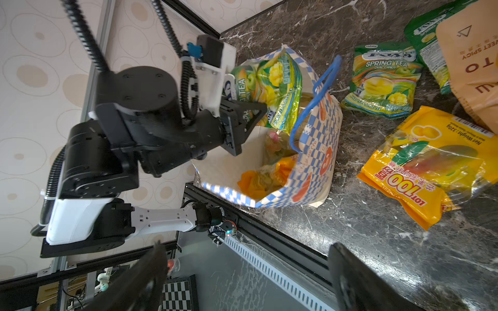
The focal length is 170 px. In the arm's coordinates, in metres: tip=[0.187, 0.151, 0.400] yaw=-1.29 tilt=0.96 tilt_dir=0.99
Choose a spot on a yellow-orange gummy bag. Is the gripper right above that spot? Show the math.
Yellow-orange gummy bag: pixel (433, 165)
Spot straight below the gripper: (369, 207)
Gap right in the picture ≈ 0.103 m
Gap up in the picture ≈ 0.069 m
Picture right, in the arm's axes = (cos(yaw), sin(yaw)) = (cos(-1.29), sin(-1.29)) = (0.277, -0.961)
Picture up, in the arm's axes = (-sin(yaw), cos(yaw)) = (0.961, 0.277)
Move = gap right · picture right + gap up · picture up = 0.103 · (0.277, -0.961) + 0.069 · (0.961, 0.277) = (0.095, -0.080) m
New position = tip + move = (0.187, 0.151) + (0.095, -0.080) = (0.282, 0.071) m
Distance to move = √(0.095² + (-0.080)²) = 0.124 m
Lined up (within 0.02 m)? 0.124 ≥ 0.02, so no
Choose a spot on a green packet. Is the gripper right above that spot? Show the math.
Green packet: pixel (386, 67)
Spot straight below the gripper: (369, 207)
Gap right in the picture ≈ 0.068 m
Gap up in the picture ≈ 0.260 m
Picture right, in the arm's axes = (cos(yaw), sin(yaw)) = (cos(-1.29), sin(-1.29)) = (0.277, -0.961)
Picture up, in the arm's axes = (-sin(yaw), cos(yaw)) = (0.961, 0.277)
Move = gap right · picture right + gap up · picture up = 0.068 · (0.277, -0.961) + 0.260 · (0.961, 0.277) = (0.269, 0.007) m
New position = tip + move = (0.187, 0.151) + (0.269, 0.007) = (0.456, 0.158) m
Distance to move = √(0.269² + 0.007²) = 0.269 m
Lined up (within 0.02 m)? 0.269 ≥ 0.02, so no
